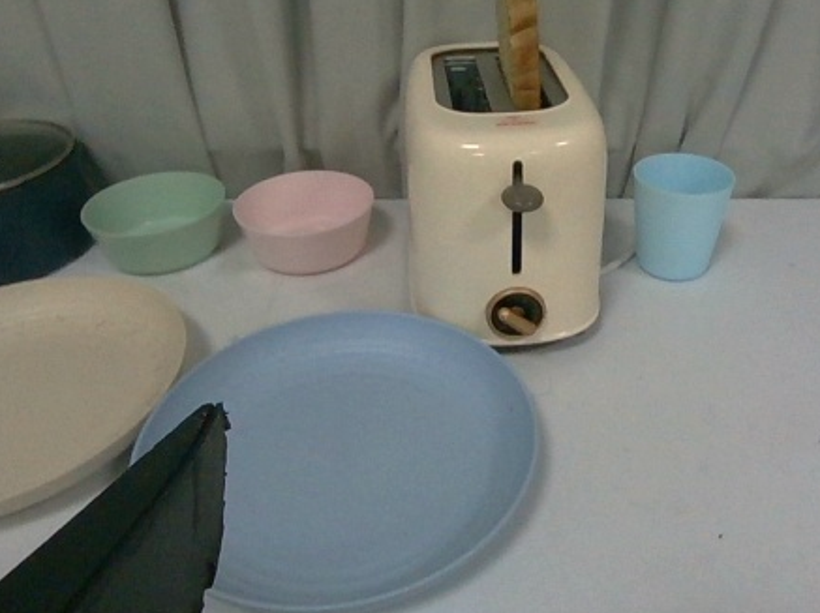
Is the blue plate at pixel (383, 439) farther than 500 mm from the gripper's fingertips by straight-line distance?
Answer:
No.
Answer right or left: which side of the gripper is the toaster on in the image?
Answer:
Right.
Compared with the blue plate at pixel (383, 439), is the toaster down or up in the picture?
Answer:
Up.
